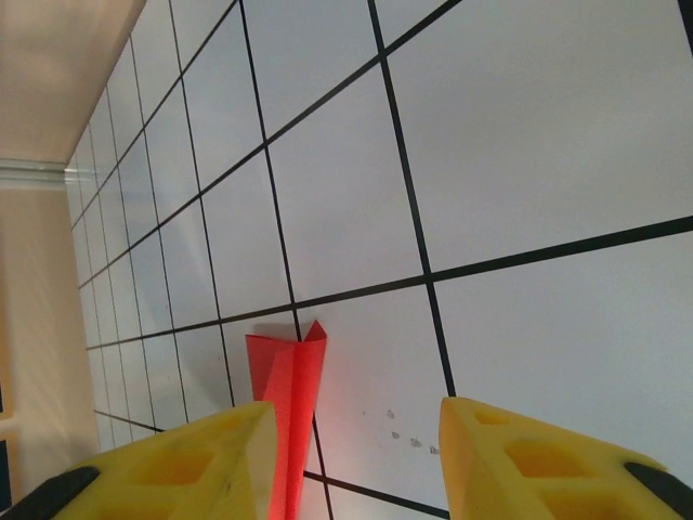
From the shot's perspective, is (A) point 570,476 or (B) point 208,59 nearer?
(A) point 570,476

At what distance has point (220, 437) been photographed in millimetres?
74

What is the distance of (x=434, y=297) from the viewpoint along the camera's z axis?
0.582ft

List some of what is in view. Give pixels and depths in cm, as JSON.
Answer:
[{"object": "plane", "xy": [287, 390], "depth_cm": 23.6}]

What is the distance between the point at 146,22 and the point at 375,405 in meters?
0.395

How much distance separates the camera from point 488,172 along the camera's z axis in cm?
15.5

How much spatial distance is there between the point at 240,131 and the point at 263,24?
0.215 ft

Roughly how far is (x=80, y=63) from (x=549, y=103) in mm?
560

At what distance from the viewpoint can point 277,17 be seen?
0.794 ft

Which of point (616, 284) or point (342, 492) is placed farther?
point (342, 492)

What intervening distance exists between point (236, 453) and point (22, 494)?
33.60 inches

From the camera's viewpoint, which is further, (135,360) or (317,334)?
(135,360)

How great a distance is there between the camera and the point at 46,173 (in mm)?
760

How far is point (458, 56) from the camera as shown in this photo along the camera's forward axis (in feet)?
0.526

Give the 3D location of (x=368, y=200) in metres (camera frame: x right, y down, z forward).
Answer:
(0.011, -0.030, 0.200)

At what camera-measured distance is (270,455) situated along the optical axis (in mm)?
89

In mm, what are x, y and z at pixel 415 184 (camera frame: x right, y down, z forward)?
(29, -34, 180)

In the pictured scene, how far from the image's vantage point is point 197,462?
69mm
